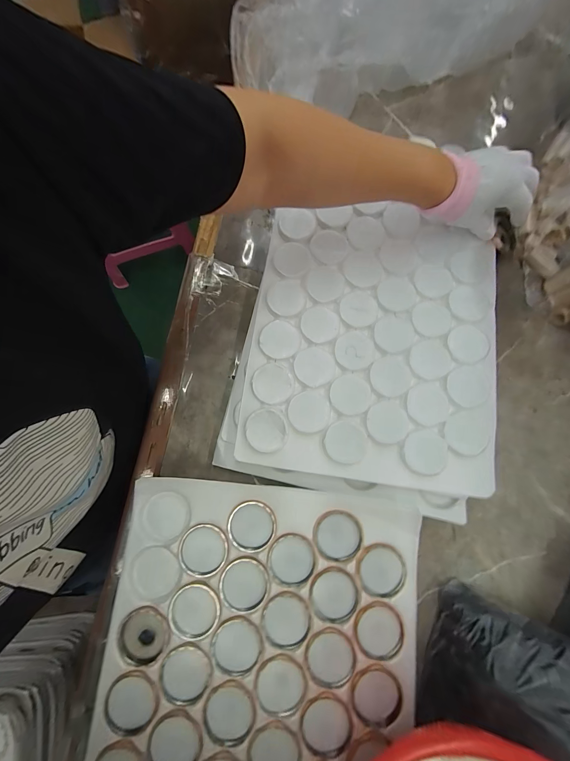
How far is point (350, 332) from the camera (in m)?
0.37
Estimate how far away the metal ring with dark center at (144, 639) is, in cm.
29.3
